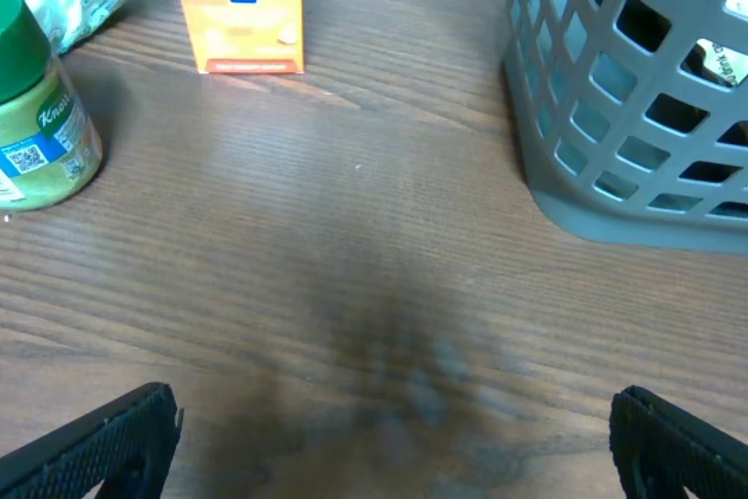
Splitting the image down the middle, would the right piece hold less or more of the orange Redoxon box located at [245, 32] than the left piece?
[A] more [B] less
Answer: B
If the gripper is at the image centre, which way, right or left, must it move in the image to reach the orange Redoxon box located at [245, 32]?
[A] left [B] right
Answer: A
Which half of the photo would a careless crop have to discard to lose the part of the container located at [653, 168], right or left?
[A] right [B] left
Answer: A
